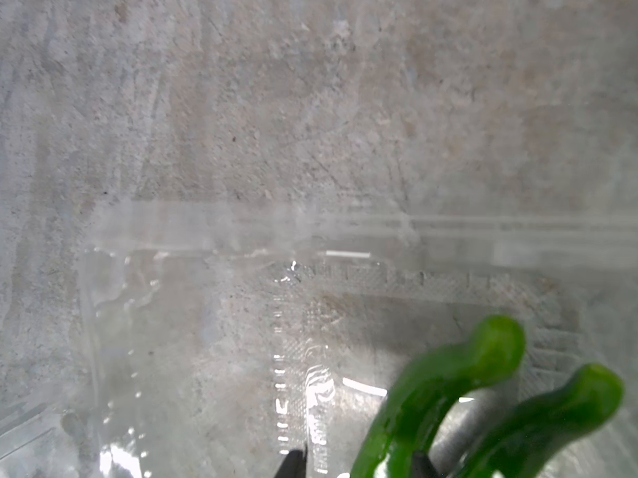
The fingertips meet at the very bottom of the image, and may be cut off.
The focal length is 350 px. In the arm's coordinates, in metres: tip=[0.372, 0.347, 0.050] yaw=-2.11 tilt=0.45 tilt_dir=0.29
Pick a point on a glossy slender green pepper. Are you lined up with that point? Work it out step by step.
Glossy slender green pepper: at (551, 420)
Spot straight below the gripper: (385, 439)
Gap right in the picture ≈ 0.045 m
Gap up in the picture ≈ 0.010 m
Picture right, in the arm's axes = (cos(yaw), sin(yaw)) = (cos(-2.11), sin(-2.11)) = (-0.513, -0.858)
Picture up, in the arm's axes = (-sin(yaw), cos(yaw)) = (0.858, -0.513)
Move = gap right × picture right + gap up × picture up = 0.045 × (-0.513, -0.858) + 0.010 × (0.858, -0.513) = (-0.015, -0.044) m
Target = tip + move = (0.372, 0.347) + (-0.015, -0.044) = (0.357, 0.303) m
Distance to move = √((-0.015)² + (-0.044)²) = 0.046 m
Lined up (within 0.02 m)? 0.046 ≥ 0.02, so no
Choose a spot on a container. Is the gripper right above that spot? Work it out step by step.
Container: at (258, 315)
Spot straight below the gripper: (385, 439)
Gap right in the picture ≈ -0.058 m
Gap up in the picture ≈ 0.026 m
Picture right, in the arm's axes = (cos(yaw), sin(yaw)) = (cos(-2.11), sin(-2.11)) = (-0.513, -0.858)
Picture up, in the arm's axes = (-sin(yaw), cos(yaw)) = (0.858, -0.513)
Move = gap right × picture right + gap up × picture up = -0.058 × (-0.513, -0.858) + 0.026 × (0.858, -0.513) = (0.052, 0.036) m
Target = tip + move = (0.372, 0.347) + (0.052, 0.036) = (0.424, 0.383) m
Distance to move = √(0.052² + 0.036²) = 0.063 m
Lined up (within 0.02 m)? 0.063 ≥ 0.02, so no
